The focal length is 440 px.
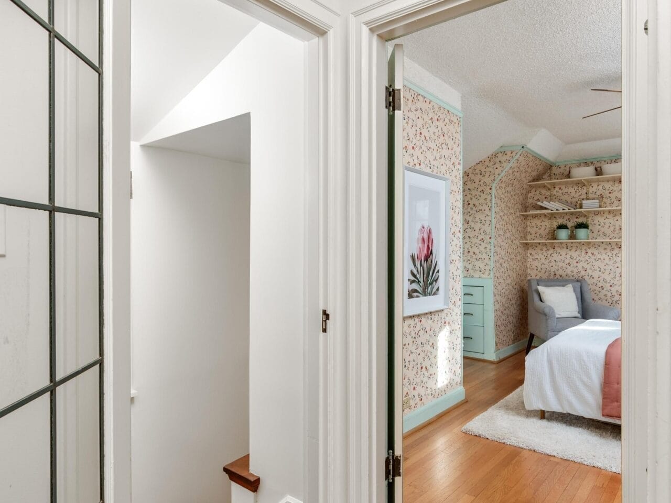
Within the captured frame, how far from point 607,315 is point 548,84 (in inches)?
117

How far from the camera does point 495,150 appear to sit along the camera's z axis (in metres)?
5.00

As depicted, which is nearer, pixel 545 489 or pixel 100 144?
pixel 100 144

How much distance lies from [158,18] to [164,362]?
1956 mm

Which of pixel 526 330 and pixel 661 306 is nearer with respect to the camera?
pixel 661 306

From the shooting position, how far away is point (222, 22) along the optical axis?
1.85 meters

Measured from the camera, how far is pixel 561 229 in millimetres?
5770

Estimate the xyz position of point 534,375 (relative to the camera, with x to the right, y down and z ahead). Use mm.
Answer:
(1472, 915, 3283)

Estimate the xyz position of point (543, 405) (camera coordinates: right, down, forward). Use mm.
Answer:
(1518, 1125, 3240)

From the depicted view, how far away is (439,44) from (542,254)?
13.5 ft

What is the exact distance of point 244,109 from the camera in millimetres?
1959

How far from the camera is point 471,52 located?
299cm

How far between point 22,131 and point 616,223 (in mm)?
6376

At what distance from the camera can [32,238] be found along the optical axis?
1.89 feet

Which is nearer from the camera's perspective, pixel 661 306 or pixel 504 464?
pixel 661 306

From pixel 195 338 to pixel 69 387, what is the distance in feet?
7.80

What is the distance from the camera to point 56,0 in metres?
0.63

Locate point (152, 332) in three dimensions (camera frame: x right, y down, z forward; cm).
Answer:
(-115, 51, 278)

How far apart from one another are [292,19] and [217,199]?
1.87 metres

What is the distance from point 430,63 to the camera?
318 cm

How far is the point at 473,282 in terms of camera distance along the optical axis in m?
5.26

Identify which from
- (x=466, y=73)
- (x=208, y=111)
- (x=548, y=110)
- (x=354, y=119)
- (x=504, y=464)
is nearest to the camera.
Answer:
(x=354, y=119)

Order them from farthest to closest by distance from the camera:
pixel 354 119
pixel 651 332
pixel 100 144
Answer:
pixel 354 119 > pixel 651 332 > pixel 100 144
